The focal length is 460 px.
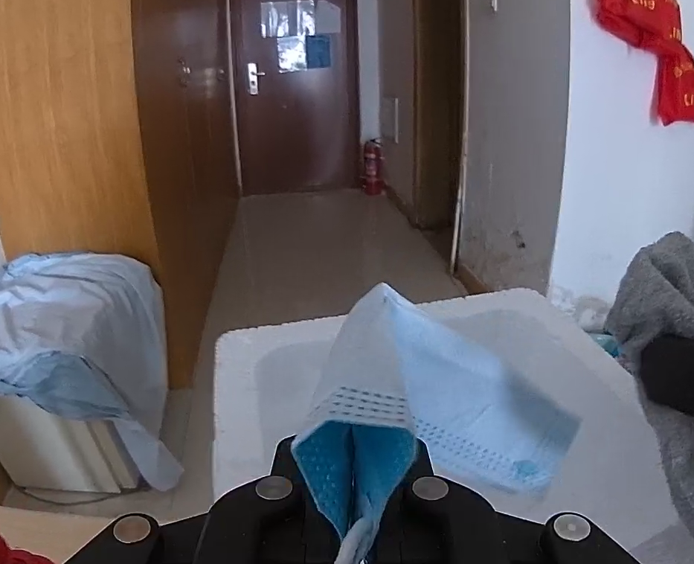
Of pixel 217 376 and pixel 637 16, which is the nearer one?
pixel 217 376

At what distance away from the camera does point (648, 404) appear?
3.99 inches

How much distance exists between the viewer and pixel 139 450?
3.412 feet

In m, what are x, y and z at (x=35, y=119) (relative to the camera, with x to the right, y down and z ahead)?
(-0.939, -0.487, 1.082)

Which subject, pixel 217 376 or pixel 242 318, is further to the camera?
pixel 242 318

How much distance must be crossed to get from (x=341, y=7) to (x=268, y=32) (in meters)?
0.63

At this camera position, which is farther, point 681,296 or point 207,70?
point 207,70

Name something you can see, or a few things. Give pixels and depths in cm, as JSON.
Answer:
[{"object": "white foam box", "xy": [262, 370], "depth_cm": 19.7}, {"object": "blue face mask", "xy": [442, 392], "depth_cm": 13.9}, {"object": "sheet-covered bin", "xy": [62, 349], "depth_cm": 88.8}]

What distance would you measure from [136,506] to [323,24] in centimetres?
349.1

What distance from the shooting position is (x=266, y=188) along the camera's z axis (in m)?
3.77

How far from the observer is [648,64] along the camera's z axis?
114.8cm

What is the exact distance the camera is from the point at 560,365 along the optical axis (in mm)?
200

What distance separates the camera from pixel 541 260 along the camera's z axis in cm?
148.6

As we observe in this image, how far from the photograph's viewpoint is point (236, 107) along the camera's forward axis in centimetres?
344.3

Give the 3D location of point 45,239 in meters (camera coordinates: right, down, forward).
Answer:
(-0.980, -0.135, 1.250)

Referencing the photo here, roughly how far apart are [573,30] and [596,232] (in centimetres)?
68.0

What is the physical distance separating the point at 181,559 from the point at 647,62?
1675 millimetres

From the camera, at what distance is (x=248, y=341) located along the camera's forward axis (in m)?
0.21
